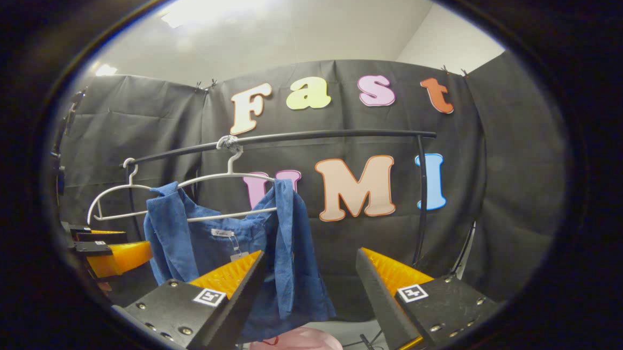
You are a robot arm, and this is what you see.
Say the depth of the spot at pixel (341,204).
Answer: 74.6 cm.
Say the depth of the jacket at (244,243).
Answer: 31.8 cm.
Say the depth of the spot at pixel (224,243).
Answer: 28.9 cm.
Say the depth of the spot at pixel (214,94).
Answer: 93.6 cm.
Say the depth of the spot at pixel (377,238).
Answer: 71.5 cm.
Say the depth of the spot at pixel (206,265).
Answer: 24.0 cm.
